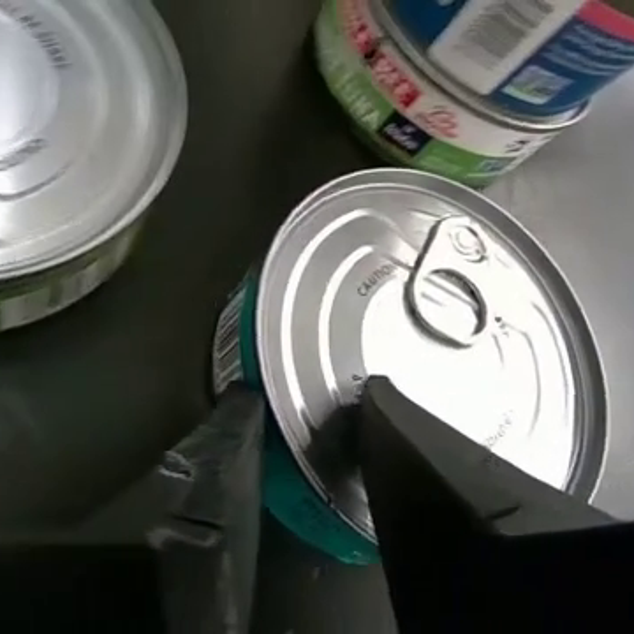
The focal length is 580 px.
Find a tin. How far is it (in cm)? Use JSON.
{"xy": [432, 125], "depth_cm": 15.8}
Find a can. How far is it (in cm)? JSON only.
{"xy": [404, 289], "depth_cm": 11.5}
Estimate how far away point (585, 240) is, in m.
0.18
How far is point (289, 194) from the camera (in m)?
0.15
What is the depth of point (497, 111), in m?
0.15
